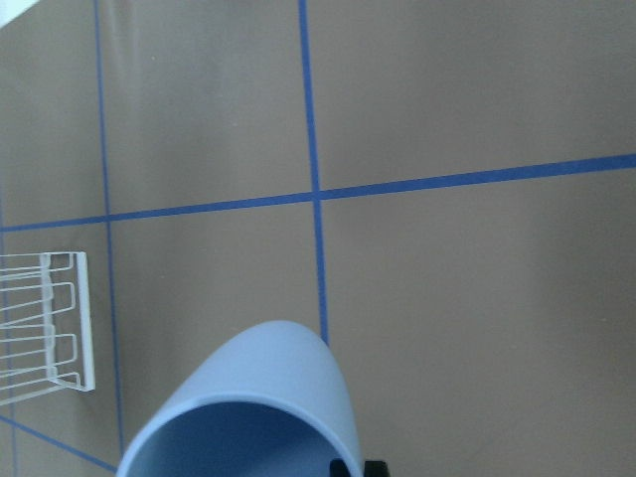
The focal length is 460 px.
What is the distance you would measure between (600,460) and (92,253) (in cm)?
71.7

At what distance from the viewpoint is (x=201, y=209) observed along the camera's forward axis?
1.940 feet

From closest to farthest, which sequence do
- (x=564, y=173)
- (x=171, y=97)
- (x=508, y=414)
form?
1. (x=564, y=173)
2. (x=508, y=414)
3. (x=171, y=97)

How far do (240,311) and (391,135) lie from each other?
275 mm

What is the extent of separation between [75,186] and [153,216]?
22.0cm

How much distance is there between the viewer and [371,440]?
0.457 m

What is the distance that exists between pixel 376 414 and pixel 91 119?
62.2 cm

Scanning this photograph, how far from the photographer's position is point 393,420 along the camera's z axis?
17.43 inches

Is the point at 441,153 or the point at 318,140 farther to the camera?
the point at 318,140

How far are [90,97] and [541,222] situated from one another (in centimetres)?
68.8

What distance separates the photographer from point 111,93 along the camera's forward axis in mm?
700

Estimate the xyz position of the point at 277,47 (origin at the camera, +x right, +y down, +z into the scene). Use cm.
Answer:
(-4.5, -21.2, 51.2)

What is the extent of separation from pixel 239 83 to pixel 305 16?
0.111m

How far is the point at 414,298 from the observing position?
42.7 cm

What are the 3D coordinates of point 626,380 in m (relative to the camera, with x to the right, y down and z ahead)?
(0.225, 0.105, 0.333)

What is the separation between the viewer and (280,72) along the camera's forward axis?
0.510 m

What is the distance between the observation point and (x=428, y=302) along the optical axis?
16.48 inches

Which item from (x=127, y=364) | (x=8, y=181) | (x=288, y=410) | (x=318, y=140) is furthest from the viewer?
(x=8, y=181)

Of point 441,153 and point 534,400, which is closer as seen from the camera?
point 534,400

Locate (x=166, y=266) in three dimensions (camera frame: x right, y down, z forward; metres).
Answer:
(-0.210, 0.042, 0.636)

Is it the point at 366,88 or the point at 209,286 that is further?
the point at 209,286

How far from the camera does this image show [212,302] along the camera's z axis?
585mm

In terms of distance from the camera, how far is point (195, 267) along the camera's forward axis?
60.1 centimetres
